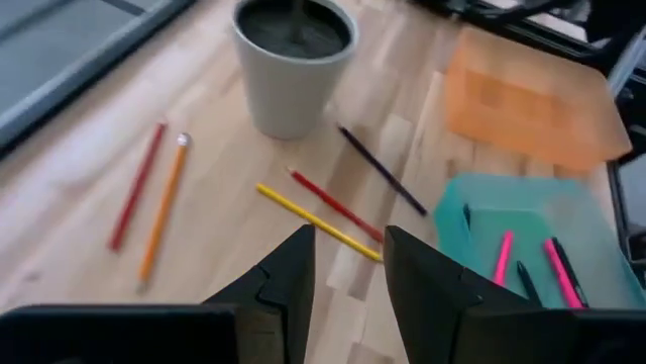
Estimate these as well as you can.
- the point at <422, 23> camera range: 636 millimetres
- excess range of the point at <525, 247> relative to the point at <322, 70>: 94 millimetres
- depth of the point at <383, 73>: 537 millimetres
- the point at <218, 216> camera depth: 359 millimetres
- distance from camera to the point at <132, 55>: 452 millimetres
